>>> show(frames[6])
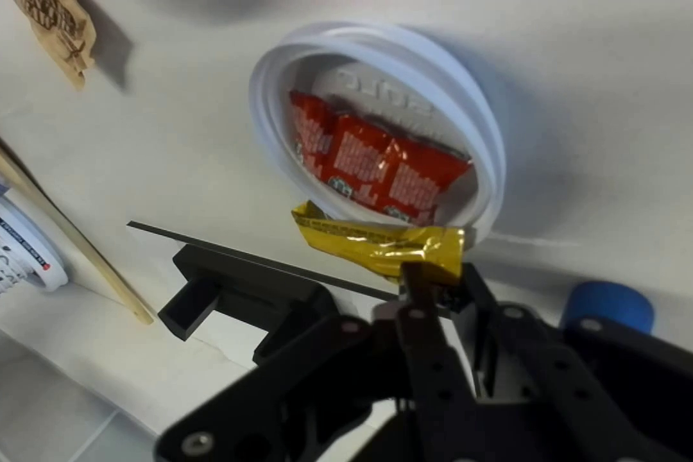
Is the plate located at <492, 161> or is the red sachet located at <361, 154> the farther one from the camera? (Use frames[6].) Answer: the red sachet
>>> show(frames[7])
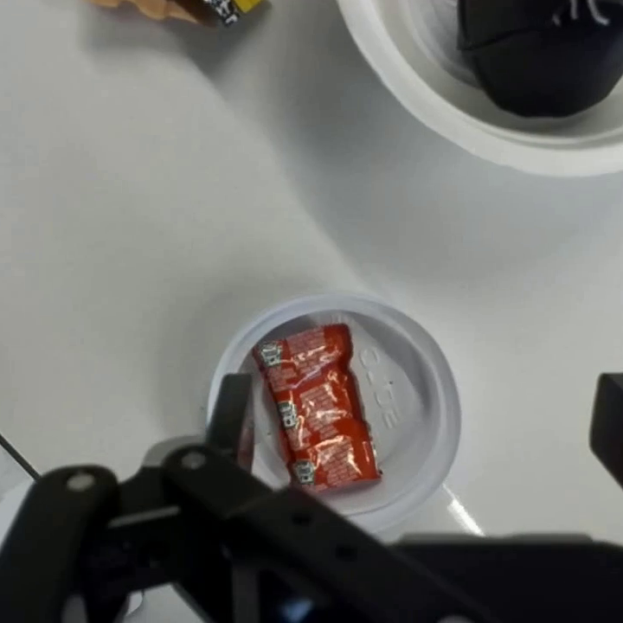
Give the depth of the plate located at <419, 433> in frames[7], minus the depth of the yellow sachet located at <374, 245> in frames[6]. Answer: 3 inches
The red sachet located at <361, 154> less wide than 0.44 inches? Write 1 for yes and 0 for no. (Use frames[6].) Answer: 0
